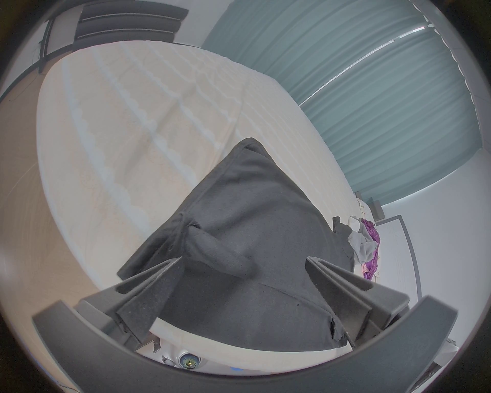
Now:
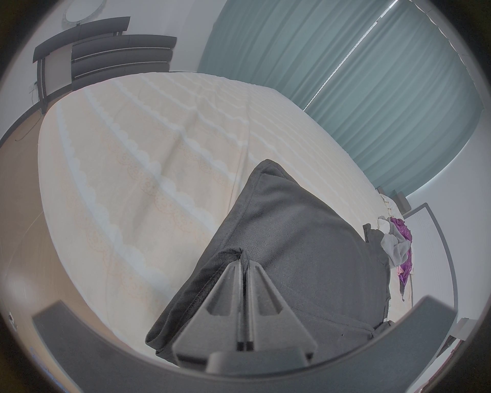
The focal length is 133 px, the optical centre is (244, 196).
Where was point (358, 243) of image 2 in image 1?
[325, 230]
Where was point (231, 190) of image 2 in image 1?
[215, 156]
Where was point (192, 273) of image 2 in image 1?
[171, 216]
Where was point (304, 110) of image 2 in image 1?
[299, 104]
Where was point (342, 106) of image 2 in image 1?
[337, 109]
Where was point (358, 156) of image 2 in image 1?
[343, 158]
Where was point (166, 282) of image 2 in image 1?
[146, 220]
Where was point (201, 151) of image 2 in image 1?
[193, 119]
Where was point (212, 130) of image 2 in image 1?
[207, 103]
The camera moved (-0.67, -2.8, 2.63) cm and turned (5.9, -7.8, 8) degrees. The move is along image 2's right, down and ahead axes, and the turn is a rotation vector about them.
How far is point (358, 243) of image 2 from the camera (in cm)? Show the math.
In image 1: (325, 230)
Lens distortion: too large to triangulate
Depth by eye ~ 25.3 cm
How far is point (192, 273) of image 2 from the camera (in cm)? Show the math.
In image 1: (171, 216)
Lens distortion: too large to triangulate
Depth by eye ~ 10.7 cm
